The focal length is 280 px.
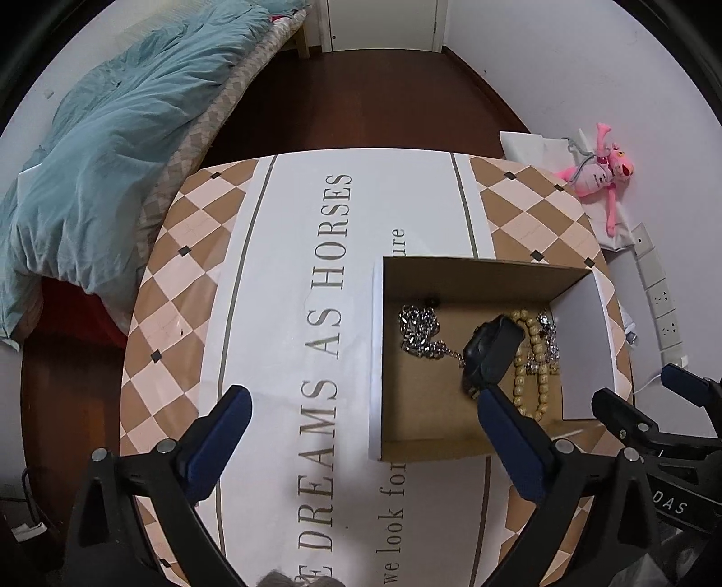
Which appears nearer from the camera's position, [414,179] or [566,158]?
[414,179]

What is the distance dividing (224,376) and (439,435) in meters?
0.183

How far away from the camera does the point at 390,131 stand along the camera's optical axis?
0.992 m

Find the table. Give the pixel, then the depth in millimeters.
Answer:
[280,289], 239 millimeters

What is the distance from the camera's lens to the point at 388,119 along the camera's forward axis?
3.364 ft

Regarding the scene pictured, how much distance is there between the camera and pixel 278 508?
17.2cm

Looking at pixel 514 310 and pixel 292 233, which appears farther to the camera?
pixel 292 233

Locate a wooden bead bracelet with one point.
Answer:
[533,361]

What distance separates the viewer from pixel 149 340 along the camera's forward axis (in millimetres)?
223

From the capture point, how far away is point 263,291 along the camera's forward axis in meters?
0.239

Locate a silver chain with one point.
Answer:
(417,329)

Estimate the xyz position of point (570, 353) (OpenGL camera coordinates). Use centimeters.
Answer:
(18.0, -4.1, -19.0)

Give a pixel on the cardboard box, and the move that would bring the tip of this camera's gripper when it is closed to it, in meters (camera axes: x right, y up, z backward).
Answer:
[469,275], offset (0.075, 0.057, -0.054)

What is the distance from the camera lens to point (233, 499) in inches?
6.80

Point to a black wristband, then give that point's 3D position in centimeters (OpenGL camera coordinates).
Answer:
(489,350), at (8.0, -2.7, -16.1)

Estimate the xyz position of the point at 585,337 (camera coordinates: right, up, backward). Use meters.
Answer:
(0.180, -0.024, -0.171)

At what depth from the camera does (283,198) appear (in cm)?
27.7

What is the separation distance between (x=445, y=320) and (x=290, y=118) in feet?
4.208

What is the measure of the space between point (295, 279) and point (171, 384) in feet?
0.516

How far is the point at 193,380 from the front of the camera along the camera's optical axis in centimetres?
21.0

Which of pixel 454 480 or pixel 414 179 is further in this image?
pixel 414 179

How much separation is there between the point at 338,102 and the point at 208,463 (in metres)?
1.478
